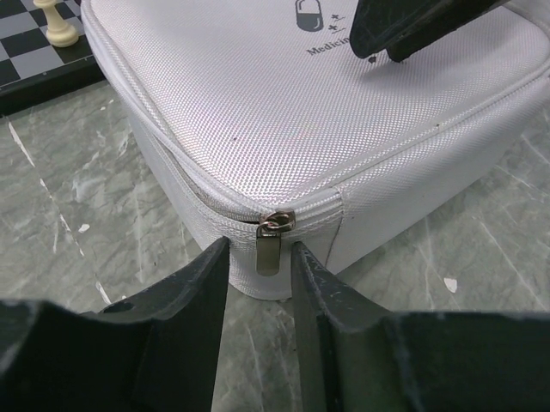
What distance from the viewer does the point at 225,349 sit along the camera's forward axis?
187mm

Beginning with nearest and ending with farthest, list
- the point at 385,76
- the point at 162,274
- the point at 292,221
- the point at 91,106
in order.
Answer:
1. the point at 292,221
2. the point at 385,76
3. the point at 162,274
4. the point at 91,106

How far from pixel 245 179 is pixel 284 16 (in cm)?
12.7

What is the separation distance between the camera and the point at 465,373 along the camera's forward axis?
3.0 centimetres

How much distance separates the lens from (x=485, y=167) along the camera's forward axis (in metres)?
0.230

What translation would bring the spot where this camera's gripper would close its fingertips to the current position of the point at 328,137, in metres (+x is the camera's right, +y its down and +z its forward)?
(0.031, -0.050, 0.003)

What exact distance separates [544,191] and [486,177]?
0.140 ft

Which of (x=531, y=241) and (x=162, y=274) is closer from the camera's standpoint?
(x=162, y=274)

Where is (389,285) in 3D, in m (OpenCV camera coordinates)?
(0.073, 0.048, 0.210)

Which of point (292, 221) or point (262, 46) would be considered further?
point (262, 46)

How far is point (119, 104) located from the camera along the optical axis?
295 millimetres

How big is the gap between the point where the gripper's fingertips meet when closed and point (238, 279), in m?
0.037

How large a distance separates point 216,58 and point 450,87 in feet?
0.409

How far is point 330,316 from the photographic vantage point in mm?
69

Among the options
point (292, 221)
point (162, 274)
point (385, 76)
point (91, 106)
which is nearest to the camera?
point (292, 221)

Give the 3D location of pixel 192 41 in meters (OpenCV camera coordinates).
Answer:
(-0.045, -0.093, 0.187)

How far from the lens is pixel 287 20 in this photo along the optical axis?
0.668 ft

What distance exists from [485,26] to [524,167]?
12.6 centimetres

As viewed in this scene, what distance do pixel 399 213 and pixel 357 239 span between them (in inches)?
1.15

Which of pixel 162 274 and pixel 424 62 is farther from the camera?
pixel 162 274

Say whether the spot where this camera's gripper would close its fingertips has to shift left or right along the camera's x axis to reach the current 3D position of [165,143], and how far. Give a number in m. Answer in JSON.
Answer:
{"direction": "left", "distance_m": 0.043}

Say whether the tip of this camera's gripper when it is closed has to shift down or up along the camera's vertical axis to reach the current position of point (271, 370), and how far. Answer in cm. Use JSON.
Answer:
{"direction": "down", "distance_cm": 7.1}

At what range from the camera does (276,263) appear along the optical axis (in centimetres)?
14.6

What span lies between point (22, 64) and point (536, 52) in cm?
38.3

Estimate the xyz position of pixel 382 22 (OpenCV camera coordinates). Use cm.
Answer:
(4.7, -8.0, 14.3)

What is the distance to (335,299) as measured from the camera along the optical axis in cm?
8.4

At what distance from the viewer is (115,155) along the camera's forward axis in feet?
0.858
